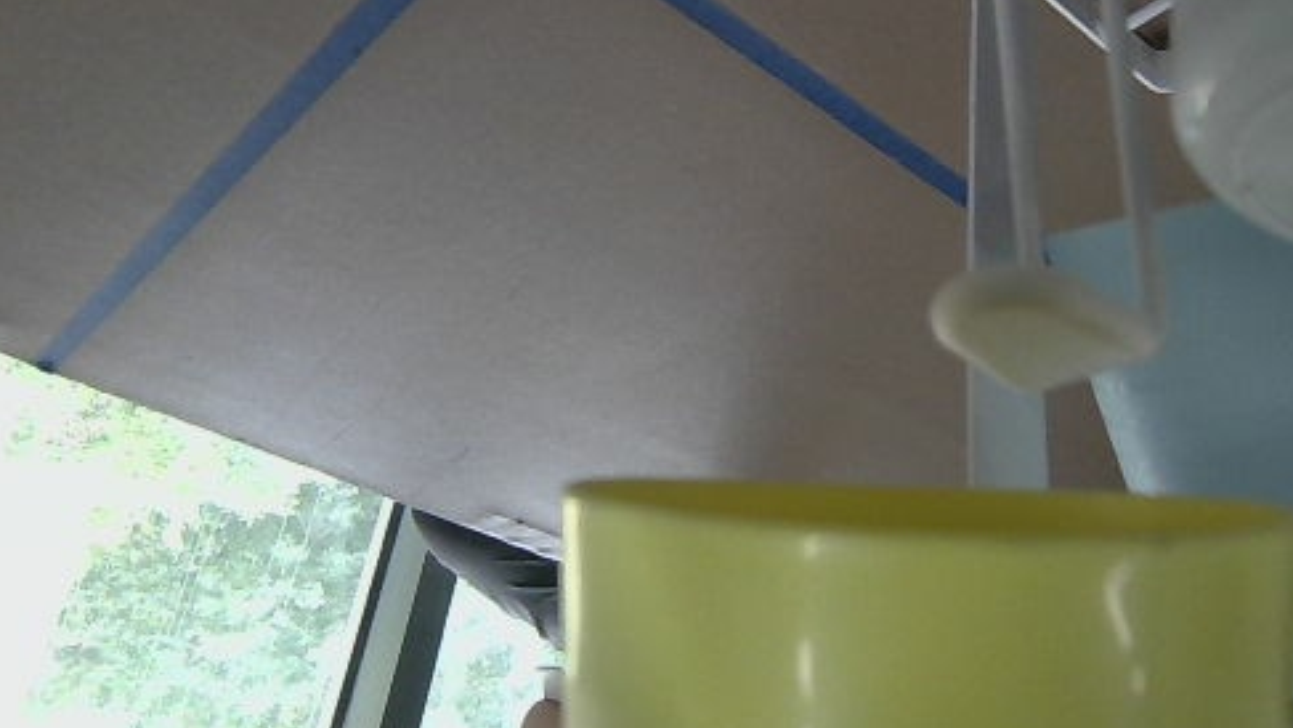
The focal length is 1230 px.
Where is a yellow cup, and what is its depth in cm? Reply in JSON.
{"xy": [832, 686], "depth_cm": 10.6}
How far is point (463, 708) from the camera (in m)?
2.05
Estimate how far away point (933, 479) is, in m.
0.56
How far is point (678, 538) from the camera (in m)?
0.11
